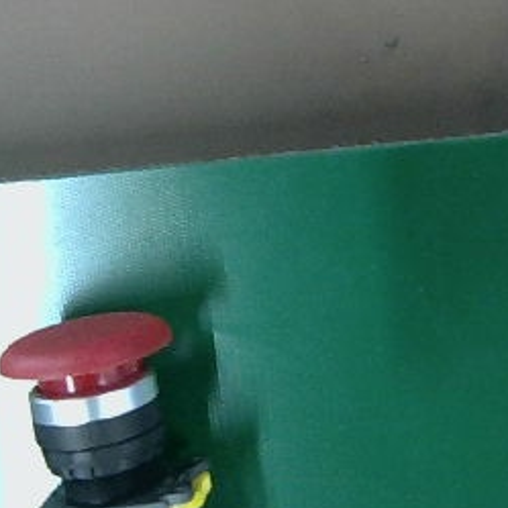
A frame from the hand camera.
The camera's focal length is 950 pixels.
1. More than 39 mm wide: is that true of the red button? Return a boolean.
False
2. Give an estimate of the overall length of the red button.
39 mm
